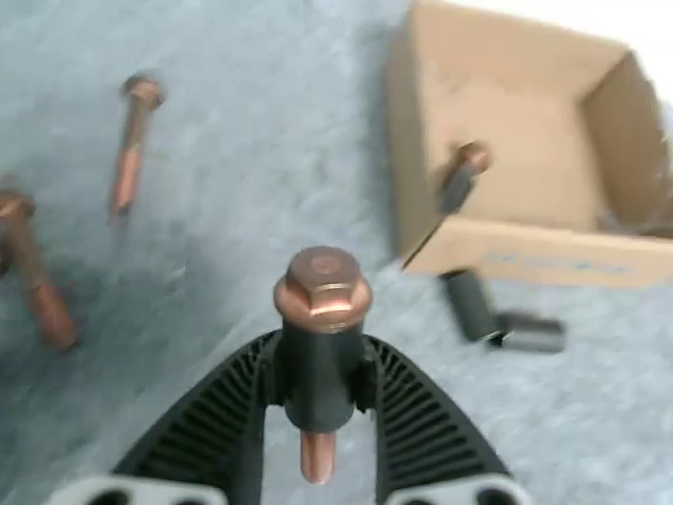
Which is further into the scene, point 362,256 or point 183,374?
point 362,256
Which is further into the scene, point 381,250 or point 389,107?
point 389,107
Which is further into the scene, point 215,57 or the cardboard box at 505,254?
point 215,57
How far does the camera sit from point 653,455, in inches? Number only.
9.5
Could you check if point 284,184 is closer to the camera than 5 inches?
No
